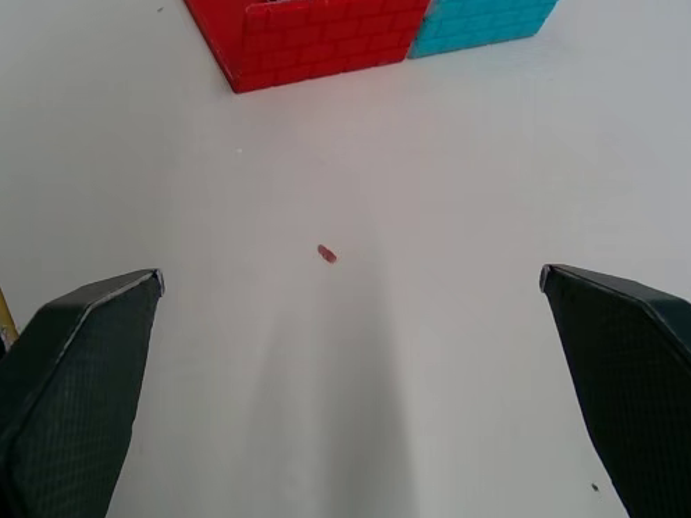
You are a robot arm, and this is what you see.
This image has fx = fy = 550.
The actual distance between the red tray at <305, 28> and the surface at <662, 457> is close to 17 centimeters.
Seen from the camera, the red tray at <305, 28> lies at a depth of 19 centimeters.
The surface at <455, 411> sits 15 centimeters from the camera.
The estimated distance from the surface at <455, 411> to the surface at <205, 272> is 8 centimeters.
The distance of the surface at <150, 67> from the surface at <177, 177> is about 5 centimeters.
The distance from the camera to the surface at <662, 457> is 7 centimeters.
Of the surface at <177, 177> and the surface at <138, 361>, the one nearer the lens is the surface at <138, 361>.
